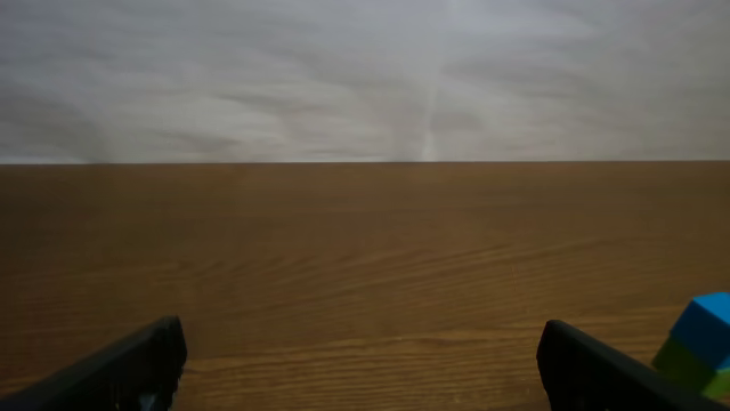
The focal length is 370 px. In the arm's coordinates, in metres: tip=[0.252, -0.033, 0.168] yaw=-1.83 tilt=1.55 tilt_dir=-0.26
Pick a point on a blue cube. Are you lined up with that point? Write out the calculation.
Blue cube: pixel (705, 327)
Where the gripper would land if lowered straight down: below the image
Offset right in the image ≈ 0.200 m
Offset up in the image ≈ 0.099 m
Image right, in the arm's axes = (cos(yaw), sin(yaw)) = (cos(-1.83), sin(-1.83)) = (-0.256, -0.967)
Image up, in the arm's axes = (-sin(yaw), cos(yaw)) = (0.967, -0.256)
Move = offset right * image right + offset up * image up = 0.200 * (-0.256, -0.967) + 0.099 * (0.967, -0.256) = (0.045, -0.219) m
New position = tip + move = (0.252, -0.033) + (0.045, -0.219) = (0.297, -0.252) m
Distance to move = sqrt(0.045^2 + (-0.219)^2) = 0.224 m
Lined up (within 0.02 m)? 0.224 >= 0.02, so no
